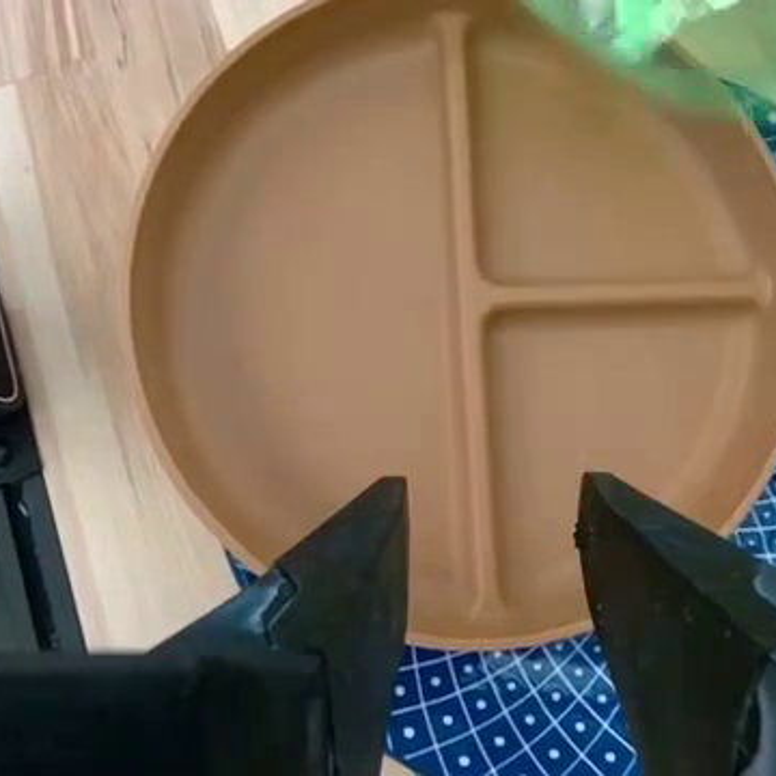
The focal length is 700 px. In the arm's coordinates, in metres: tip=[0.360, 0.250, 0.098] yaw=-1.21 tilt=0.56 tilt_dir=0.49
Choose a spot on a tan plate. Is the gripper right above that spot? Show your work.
Tan plate: at (470, 324)
Going straight down, the gripper lands at: (502, 511)
Error right in the image: about -0.008 m
Error up in the image: about 0.050 m
Image right, in the arm's axes = (cos(yaw), sin(yaw)) = (cos(-1.21), sin(-1.21)) = (0.353, -0.936)
Image up, in the arm's axes = (-sin(yaw), cos(yaw)) = (0.936, 0.353)
Move = error right * image right + error up * image up = -0.008 * (0.353, -0.936) + 0.050 * (0.936, 0.353) = (0.044, 0.025) m
Goal = tip + move = (0.360, 0.250) + (0.044, 0.025) = (0.404, 0.275) m
Distance to move = sqrt(0.044^2 + 0.025^2) = 0.051 m
Lined up (within 0.02 m)? 0.051 >= 0.02, so no
